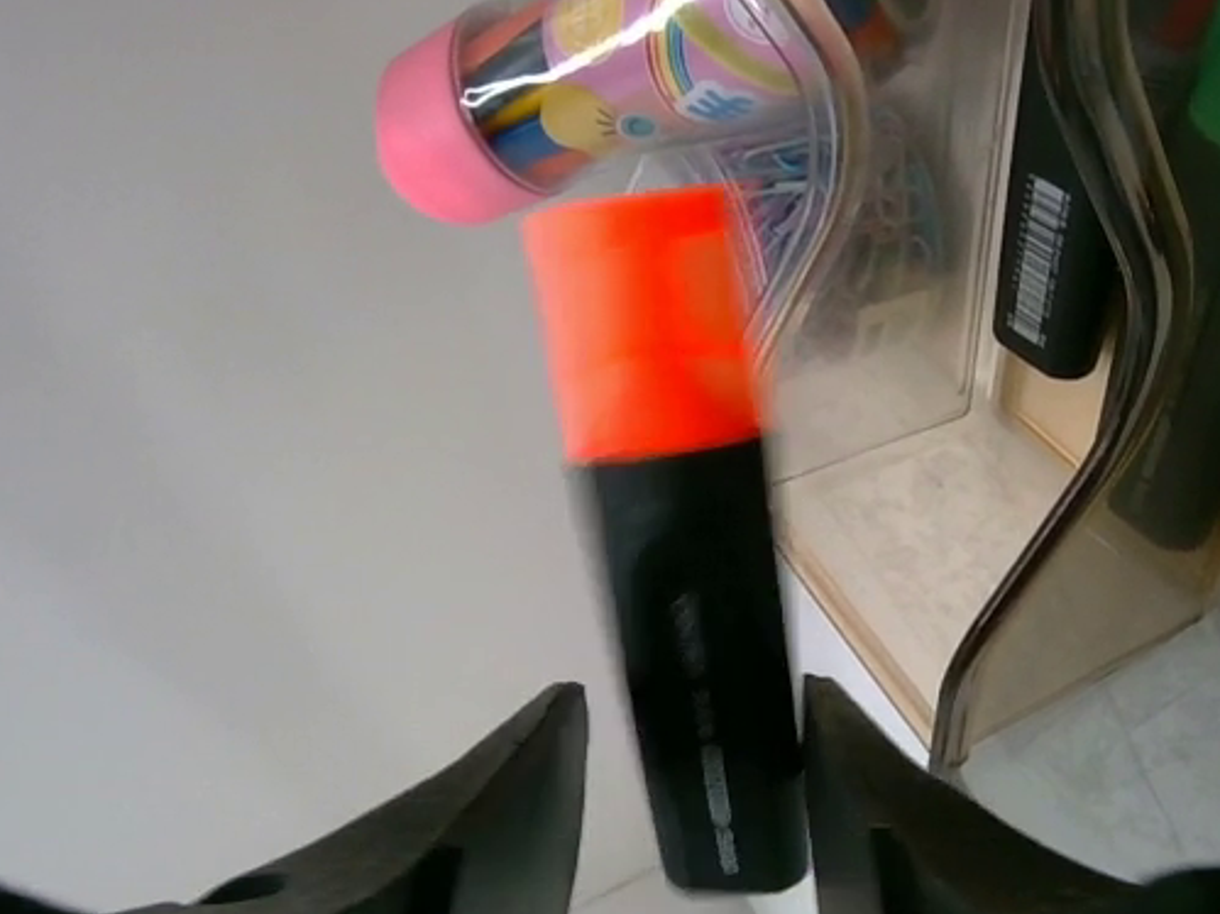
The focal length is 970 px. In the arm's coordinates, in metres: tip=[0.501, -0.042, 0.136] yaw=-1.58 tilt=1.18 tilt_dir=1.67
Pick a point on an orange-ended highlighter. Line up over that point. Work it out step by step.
Orange-ended highlighter: at (683, 639)
Going straight down, the gripper lands at: (1148, 523)
Gap right in the image ~ 0.005 m (as if seen from straight overhead; perspective puts the point's pixel left of the landing spot)
Gap up in the image ~ 0.026 m (as if seen from straight overhead; perspective puts the point's pixel below the landing spot)
Image right, in the arm's axes = (cos(yaw), sin(yaw)) = (cos(-1.58), sin(-1.58)) = (-0.009, -1.000)
Image up, in the arm's axes = (-sin(yaw), cos(yaw)) = (1.000, -0.009)
Move = gap right * image right + gap up * image up = 0.005 * (-0.009, -1.000) + 0.026 * (1.000, -0.009) = (0.026, -0.005) m
Target = tip + move = (0.501, -0.042) + (0.026, -0.005) = (0.527, -0.047) m
Distance to move = sqrt(0.026**2 + (-0.005)**2) = 0.026 m
Lined up before the move (within 0.02 m)? 0.026 >= 0.02, so no
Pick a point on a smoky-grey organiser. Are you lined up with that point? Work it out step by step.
Smoky-grey organiser: at (1091, 590)
Going straight down, the gripper lands at: (1148, 523)
Gap right in the image ~ 0.004 m
Gap up in the image ~ -0.009 m
Image right, in the arm's axes = (cos(yaw), sin(yaw)) = (cos(-1.58), sin(-1.58)) = (-0.009, -1.000)
Image up, in the arm's axes = (-sin(yaw), cos(yaw)) = (1.000, -0.009)
Move = gap right * image right + gap up * image up = 0.004 * (-0.009, -1.000) + (-0.009) * (1.000, -0.009) = (-0.009, -0.004) m
Target = tip + move = (0.501, -0.042) + (-0.009, -0.004) = (0.492, -0.046) m
Distance to move = sqrt((-0.009)**2 + (-0.004)**2) = 0.010 m
Lined up (within 0.02 m)? 0.010 < 0.02, so yes
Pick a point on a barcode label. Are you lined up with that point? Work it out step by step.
Barcode label: at (1054, 248)
Going straight down, the gripper lands at: (1148, 523)
Gap right in the image ~ -0.041 m
Gap up in the image ~ 0.029 m
Image right, in the arm's axes = (cos(yaw), sin(yaw)) = (cos(-1.58), sin(-1.58)) = (-0.009, -1.000)
Image up, in the arm's axes = (-sin(yaw), cos(yaw)) = (1.000, -0.009)
Move = gap right * image right + gap up * image up = -0.041 * (-0.009, -1.000) + 0.029 * (1.000, -0.009) = (0.029, 0.041) m
Target = tip + move = (0.501, -0.042) + (0.029, 0.041) = (0.530, -0.001) m
Distance to move = sqrt(0.029**2 + 0.041**2) = 0.050 m
Lined up (within 0.02 m)? 0.050 >= 0.02, so no
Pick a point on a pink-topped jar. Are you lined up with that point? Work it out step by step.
Pink-topped jar: at (602, 76)
Going straight down, the gripper lands at: (1148, 523)
Gap right in the image ~ -0.113 m
Gap up in the image ~ 0.034 m
Image right, in the arm's axes = (cos(yaw), sin(yaw)) = (cos(-1.58), sin(-1.58)) = (-0.009, -1.000)
Image up, in the arm's axes = (-sin(yaw), cos(yaw)) = (1.000, -0.009)
Move = gap right * image right + gap up * image up = -0.113 * (-0.009, -1.000) + 0.034 * (1.000, -0.009) = (0.035, 0.113) m
Target = tip + move = (0.501, -0.042) + (0.035, 0.113) = (0.536, 0.071) m
Distance to move = sqrt(0.035**2 + 0.113**2) = 0.118 m
Lined up (within 0.02 m)? 0.118 >= 0.02, so no
